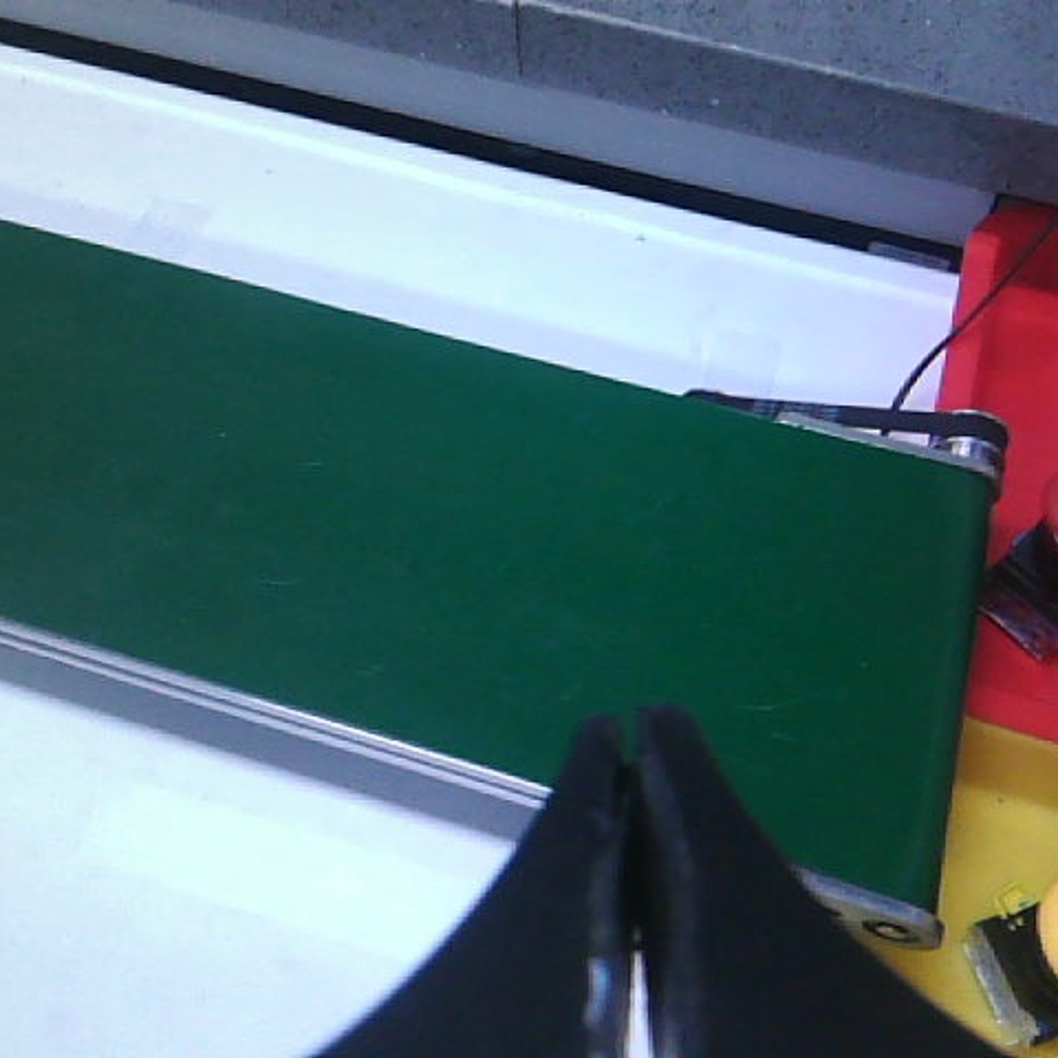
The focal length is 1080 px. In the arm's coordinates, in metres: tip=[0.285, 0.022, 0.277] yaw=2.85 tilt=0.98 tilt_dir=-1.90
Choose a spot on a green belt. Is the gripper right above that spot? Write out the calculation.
Green belt: pixel (435, 510)
Where the gripper would land: below the picture
Gap right in the picture ~ -0.057 m
Gap up in the picture ~ 0.163 m
Picture right, in the arm's axes = (cos(yaw), sin(yaw)) = (cos(2.85), sin(2.85)) = (-0.958, 0.287)
Picture up, in the arm's axes = (-sin(yaw), cos(yaw)) = (-0.287, -0.958)
Move = gap right * picture right + gap up * picture up = -0.057 * (-0.958, 0.287) + 0.163 * (-0.287, -0.958) = (0.008, -0.173) m
Target = tip + move = (0.285, 0.022) + (0.008, -0.173) = (0.293, -0.151) m
Distance to move = sqrt(0.008**2 + (-0.173)**2) = 0.173 m
Lined up (within 0.02 m)? 0.173 >= 0.02, so no
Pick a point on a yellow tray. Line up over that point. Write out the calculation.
Yellow tray: pixel (1026, 827)
Where the gripper would land: below the picture
Gap right in the picture ~ 0.144 m
Gap up in the picture ~ 0.085 m
Picture right, in the arm's axes = (cos(yaw), sin(yaw)) = (cos(2.85), sin(2.85)) = (-0.958, 0.287)
Picture up, in the arm's axes = (-sin(yaw), cos(yaw)) = (-0.287, -0.958)
Move = gap right * picture right + gap up * picture up = 0.144 * (-0.958, 0.287) + 0.085 * (-0.287, -0.958) = (-0.162, -0.040) m
Target = tip + move = (0.285, 0.022) + (-0.162, -0.040) = (0.123, -0.018) m
Distance to move = sqrt((-0.162)**2 + (-0.040)**2) = 0.167 m
Already lined up (within 0.02 m)? 0.167 >= 0.02, so no
